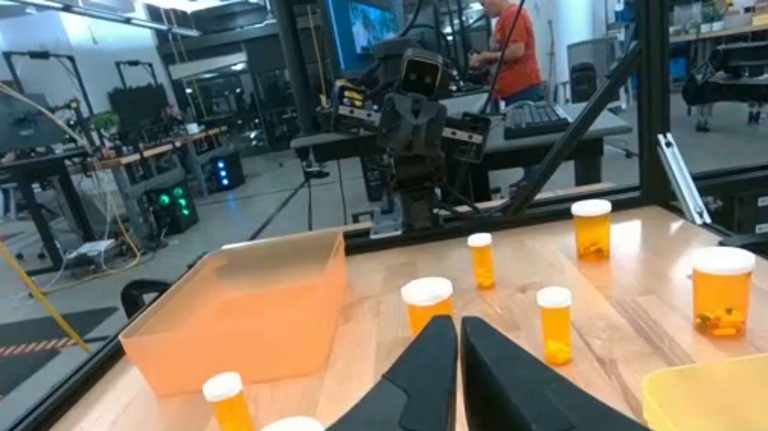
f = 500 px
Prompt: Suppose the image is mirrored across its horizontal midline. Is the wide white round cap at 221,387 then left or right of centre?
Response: left

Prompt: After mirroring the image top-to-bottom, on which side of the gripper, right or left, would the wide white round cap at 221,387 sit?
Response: left

